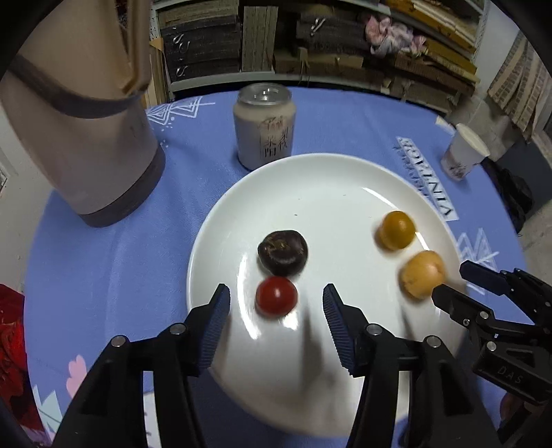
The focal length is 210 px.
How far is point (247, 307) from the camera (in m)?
0.160
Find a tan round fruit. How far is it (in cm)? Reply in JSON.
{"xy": [421, 274], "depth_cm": 14.7}
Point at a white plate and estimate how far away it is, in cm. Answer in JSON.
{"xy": [331, 186], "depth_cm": 21.5}
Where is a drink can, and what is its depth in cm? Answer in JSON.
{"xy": [263, 125], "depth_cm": 17.8}
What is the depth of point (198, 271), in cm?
14.9
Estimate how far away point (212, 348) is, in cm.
8.1
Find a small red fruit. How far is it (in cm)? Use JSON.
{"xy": [276, 296], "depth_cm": 14.2}
